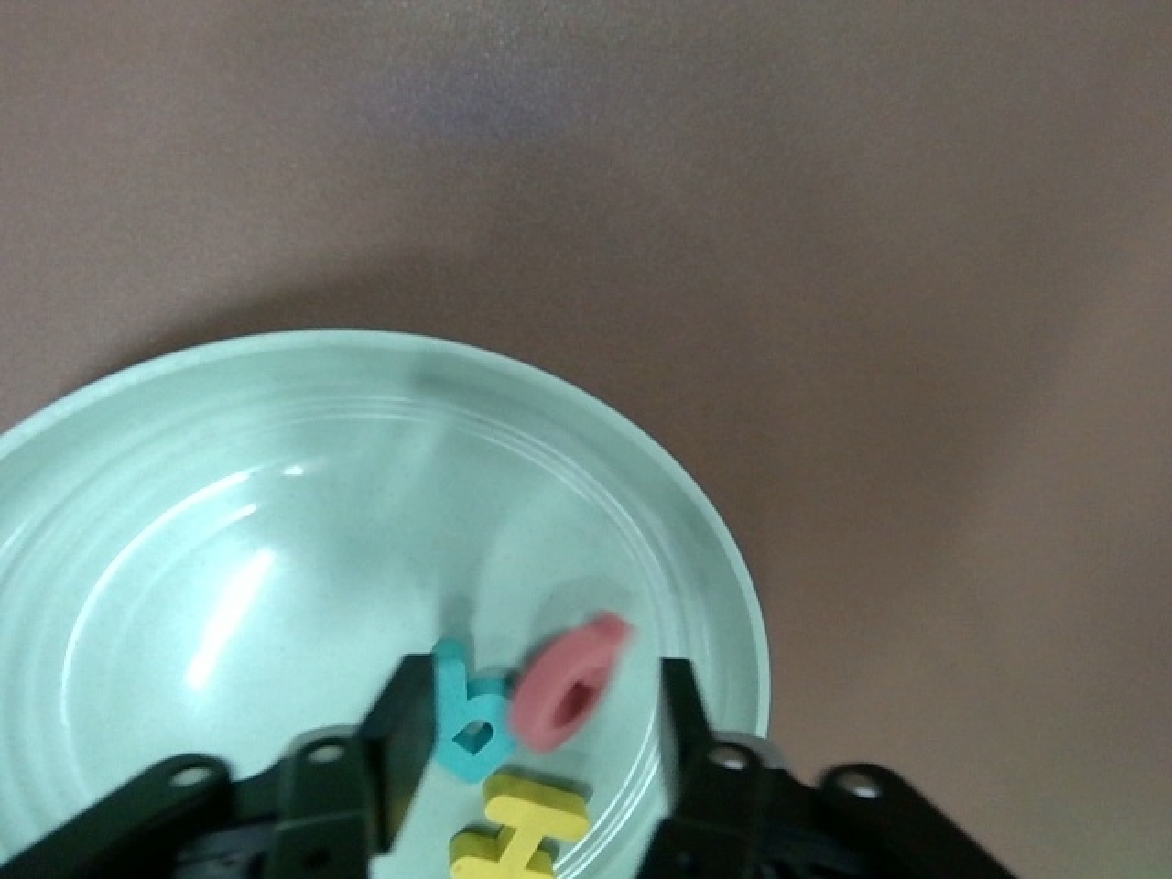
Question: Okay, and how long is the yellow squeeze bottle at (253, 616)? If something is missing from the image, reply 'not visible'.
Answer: not visible

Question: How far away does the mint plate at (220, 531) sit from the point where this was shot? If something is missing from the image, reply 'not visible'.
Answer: That's 16.2 centimetres.

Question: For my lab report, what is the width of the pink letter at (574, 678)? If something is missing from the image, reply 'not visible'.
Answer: Something like 2.0 centimetres.

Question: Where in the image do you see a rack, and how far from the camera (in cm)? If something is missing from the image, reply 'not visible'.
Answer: not visible

